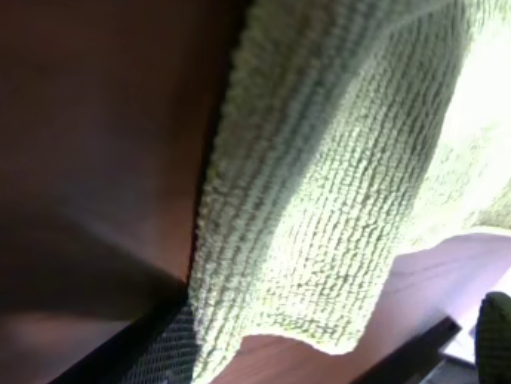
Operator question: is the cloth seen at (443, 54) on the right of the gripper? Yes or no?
Yes.
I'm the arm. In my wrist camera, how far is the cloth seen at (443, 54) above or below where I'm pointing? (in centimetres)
Up: 4.6 cm.
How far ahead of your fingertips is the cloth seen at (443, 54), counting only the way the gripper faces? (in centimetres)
Around 2.4 cm.
